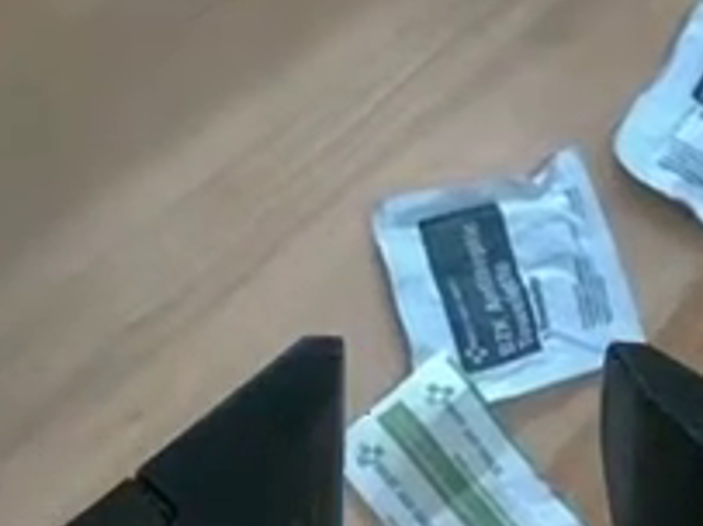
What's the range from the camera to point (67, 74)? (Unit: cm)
about 24.3 cm
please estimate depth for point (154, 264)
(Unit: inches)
about 9.6 in
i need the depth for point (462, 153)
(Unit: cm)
about 26.0 cm
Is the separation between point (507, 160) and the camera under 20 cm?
nope
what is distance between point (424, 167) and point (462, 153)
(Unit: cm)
about 1.0 cm
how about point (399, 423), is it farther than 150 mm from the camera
yep
